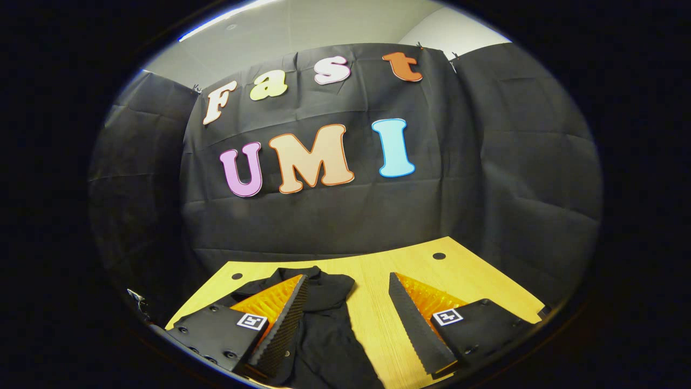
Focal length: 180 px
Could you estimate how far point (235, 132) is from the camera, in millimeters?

Estimated at 740 millimeters.

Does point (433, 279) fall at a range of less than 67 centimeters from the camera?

yes

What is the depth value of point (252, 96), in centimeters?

About 70 centimeters.

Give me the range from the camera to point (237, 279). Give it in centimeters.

Close to 56 centimeters.

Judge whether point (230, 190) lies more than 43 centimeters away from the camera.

yes

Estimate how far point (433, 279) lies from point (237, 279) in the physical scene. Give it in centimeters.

Somewhere around 70 centimeters.

